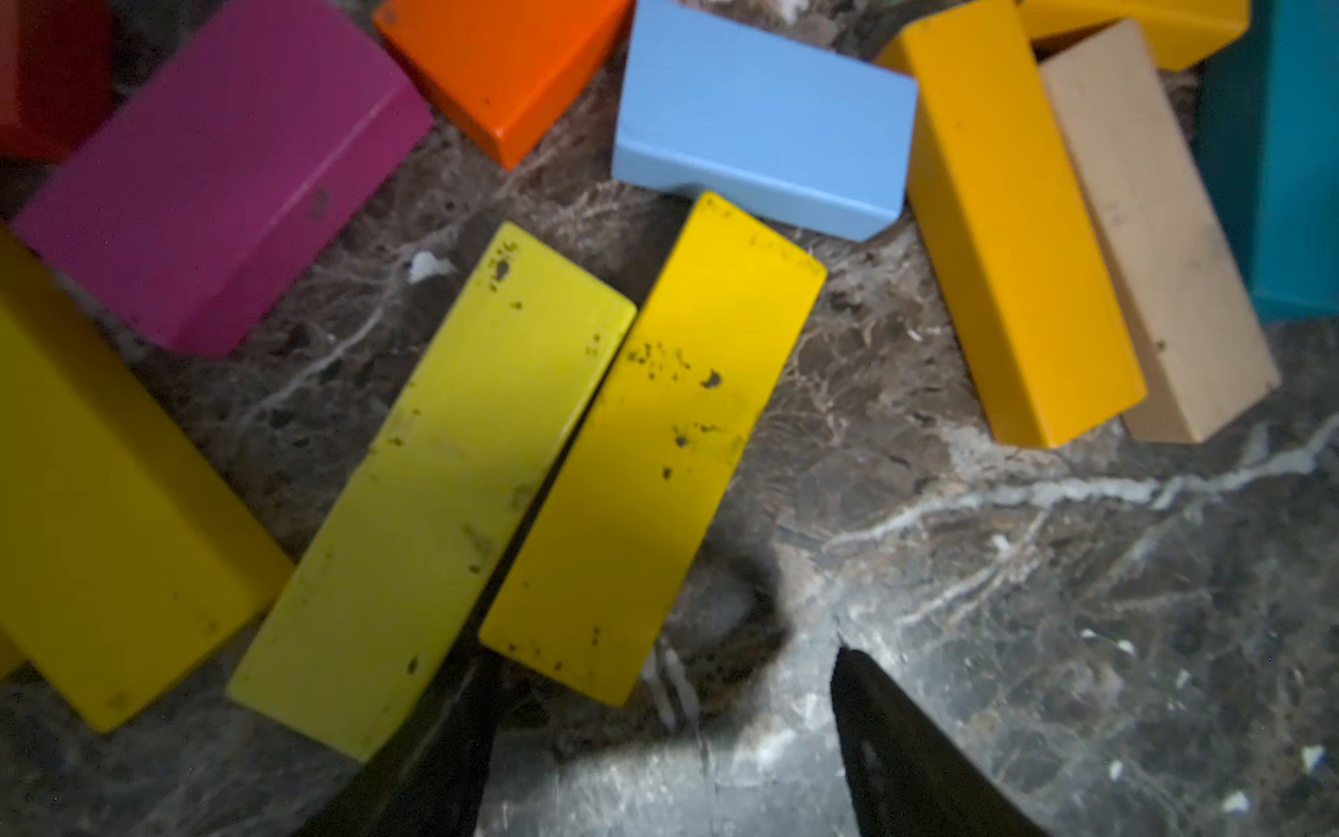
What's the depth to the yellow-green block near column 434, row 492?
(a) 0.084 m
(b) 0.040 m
a
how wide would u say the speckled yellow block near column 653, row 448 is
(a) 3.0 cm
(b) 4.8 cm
a
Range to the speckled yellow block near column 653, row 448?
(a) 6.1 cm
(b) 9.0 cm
b
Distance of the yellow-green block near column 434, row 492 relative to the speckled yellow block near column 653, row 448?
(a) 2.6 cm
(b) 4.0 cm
b
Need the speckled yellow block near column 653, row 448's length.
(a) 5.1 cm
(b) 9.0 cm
b
